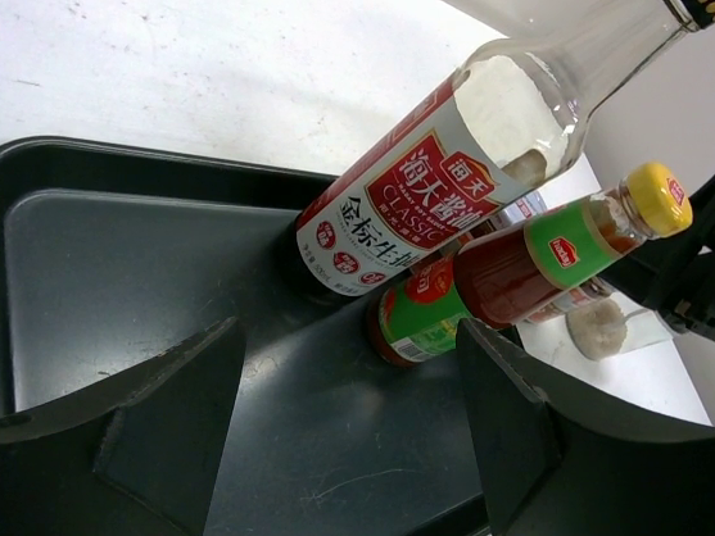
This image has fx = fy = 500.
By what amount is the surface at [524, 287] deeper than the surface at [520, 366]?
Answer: 0.150 m
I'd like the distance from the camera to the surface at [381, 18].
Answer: 0.526 m
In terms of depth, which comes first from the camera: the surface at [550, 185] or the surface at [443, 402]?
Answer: the surface at [443, 402]
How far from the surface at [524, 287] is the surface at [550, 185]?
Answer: 0.410 m
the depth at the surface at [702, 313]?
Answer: 0.307 m
